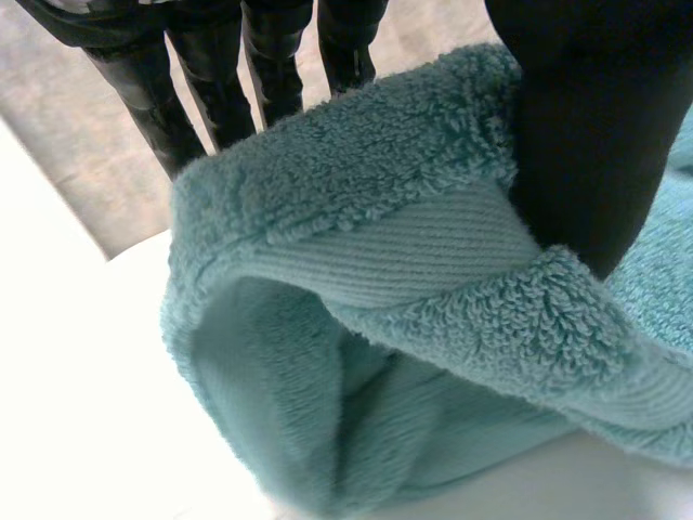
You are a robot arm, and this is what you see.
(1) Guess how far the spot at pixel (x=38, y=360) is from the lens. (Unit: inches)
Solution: Approx. 17.1 in
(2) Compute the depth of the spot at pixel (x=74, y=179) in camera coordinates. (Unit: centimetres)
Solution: Approx. 66.1 cm
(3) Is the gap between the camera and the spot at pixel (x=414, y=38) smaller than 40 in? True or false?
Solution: True
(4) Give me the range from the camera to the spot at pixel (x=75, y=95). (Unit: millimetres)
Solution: Approx. 614 mm
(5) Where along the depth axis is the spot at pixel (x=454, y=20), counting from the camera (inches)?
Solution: Approx. 25.3 in
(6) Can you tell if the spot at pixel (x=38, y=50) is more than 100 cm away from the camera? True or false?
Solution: False
